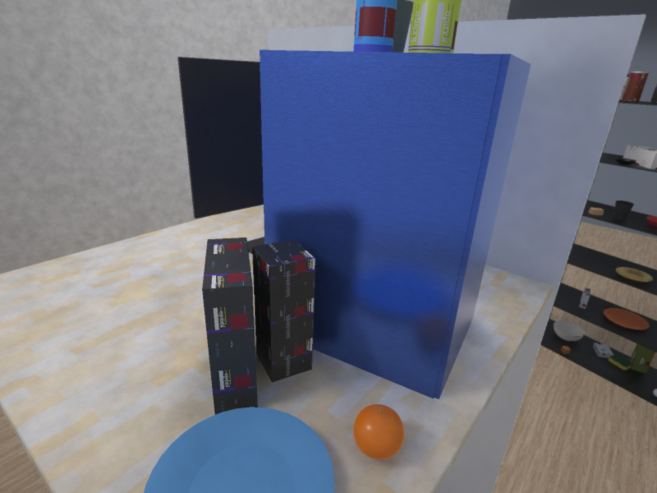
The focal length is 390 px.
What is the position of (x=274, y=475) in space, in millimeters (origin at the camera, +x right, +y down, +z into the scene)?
(-65, 276, 471)

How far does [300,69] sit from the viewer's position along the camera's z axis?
20.72 inches

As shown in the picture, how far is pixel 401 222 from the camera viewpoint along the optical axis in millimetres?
528

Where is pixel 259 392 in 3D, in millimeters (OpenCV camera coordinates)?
(-106, 222, 596)

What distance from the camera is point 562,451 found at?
1590mm

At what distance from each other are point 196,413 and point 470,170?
49.1 cm

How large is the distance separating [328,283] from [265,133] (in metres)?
0.252

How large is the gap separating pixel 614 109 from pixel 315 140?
644 millimetres

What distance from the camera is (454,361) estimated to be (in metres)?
0.671

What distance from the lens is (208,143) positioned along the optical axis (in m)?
0.834

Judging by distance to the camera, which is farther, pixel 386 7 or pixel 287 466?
pixel 386 7

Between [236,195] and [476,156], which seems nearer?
[476,156]

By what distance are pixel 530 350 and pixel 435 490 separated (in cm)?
68.5

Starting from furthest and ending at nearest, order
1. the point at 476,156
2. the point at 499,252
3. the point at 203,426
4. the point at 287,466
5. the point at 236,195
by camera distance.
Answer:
the point at 499,252 → the point at 236,195 → the point at 203,426 → the point at 287,466 → the point at 476,156

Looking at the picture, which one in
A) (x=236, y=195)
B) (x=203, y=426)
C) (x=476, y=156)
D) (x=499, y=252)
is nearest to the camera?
(x=476, y=156)

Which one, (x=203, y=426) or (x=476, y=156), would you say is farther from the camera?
(x=203, y=426)

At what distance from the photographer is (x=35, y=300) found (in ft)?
2.621

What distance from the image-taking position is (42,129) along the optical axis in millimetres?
2313

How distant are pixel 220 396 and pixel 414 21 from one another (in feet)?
1.951

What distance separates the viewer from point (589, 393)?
1.898 metres

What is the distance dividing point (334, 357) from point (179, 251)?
0.572 m

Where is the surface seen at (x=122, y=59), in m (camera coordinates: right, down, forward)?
(-1.281, -1.164, 2.435)

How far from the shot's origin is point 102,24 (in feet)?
7.589
